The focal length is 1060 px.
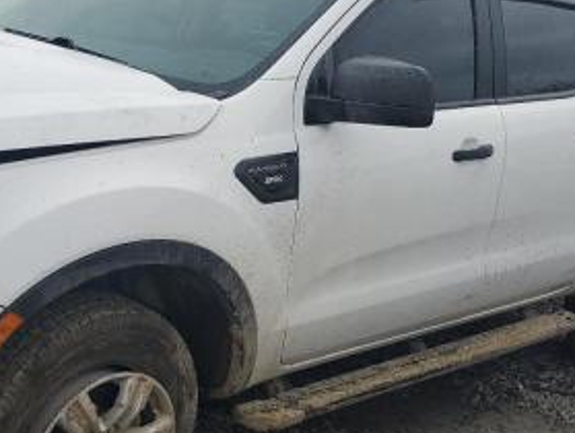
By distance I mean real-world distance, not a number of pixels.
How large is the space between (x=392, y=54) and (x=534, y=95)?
90cm

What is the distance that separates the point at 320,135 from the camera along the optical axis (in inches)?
129

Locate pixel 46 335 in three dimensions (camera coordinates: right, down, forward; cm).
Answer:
(-62, 30, 267)

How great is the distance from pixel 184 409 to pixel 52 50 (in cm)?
116

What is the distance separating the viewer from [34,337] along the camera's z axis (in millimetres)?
2652

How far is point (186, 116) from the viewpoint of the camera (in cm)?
292

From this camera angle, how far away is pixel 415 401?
4.68 metres

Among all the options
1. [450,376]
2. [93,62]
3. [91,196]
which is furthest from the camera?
[450,376]

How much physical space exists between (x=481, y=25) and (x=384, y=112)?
3.72 ft

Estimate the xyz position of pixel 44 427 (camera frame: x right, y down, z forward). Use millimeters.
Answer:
(-633, 552, 2705)

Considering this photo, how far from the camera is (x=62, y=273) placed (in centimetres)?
264

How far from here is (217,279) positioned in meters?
3.05

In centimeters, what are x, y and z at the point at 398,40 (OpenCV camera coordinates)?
(38, -60, 372)

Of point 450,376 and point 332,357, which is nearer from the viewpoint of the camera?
point 332,357

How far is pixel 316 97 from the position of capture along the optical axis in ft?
10.6

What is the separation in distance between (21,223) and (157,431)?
0.82 m

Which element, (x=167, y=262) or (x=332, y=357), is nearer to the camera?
(x=167, y=262)

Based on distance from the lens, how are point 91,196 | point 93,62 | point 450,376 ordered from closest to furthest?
1. point 91,196
2. point 93,62
3. point 450,376

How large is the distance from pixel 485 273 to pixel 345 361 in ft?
2.64

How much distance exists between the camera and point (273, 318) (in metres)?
3.28

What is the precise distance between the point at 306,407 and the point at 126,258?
905 millimetres

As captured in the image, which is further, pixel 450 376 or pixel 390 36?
pixel 450 376

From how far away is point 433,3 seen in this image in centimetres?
391
